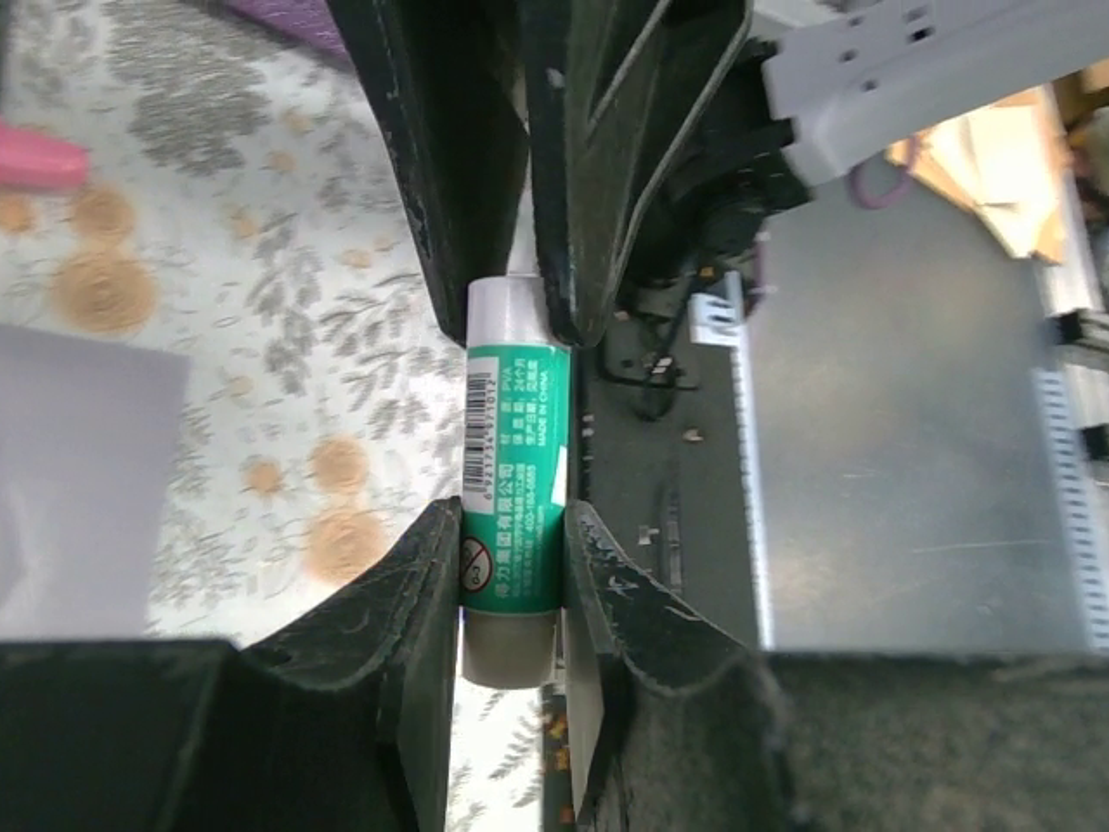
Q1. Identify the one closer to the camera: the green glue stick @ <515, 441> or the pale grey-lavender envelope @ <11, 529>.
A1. The green glue stick

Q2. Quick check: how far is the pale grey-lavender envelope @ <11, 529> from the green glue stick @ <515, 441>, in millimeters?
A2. 294 millimeters

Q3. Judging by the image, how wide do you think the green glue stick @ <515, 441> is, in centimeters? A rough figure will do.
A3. 2 centimeters

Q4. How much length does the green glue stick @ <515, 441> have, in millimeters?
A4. 74 millimeters

